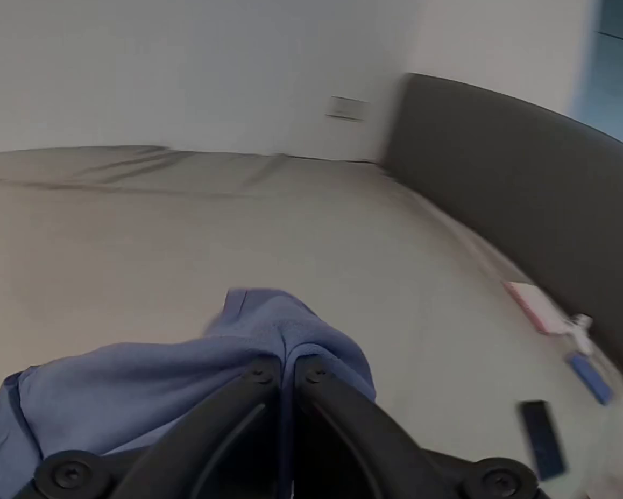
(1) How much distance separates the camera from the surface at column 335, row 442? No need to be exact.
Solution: approximately 7 centimetres
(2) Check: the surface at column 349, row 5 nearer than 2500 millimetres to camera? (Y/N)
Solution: Y
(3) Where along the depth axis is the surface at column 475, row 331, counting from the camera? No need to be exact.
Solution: approximately 59 centimetres
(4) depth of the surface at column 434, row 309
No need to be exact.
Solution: approximately 62 centimetres
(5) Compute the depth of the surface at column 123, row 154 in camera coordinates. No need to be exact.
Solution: approximately 96 centimetres
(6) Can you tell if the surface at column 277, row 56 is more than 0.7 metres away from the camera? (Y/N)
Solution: Y
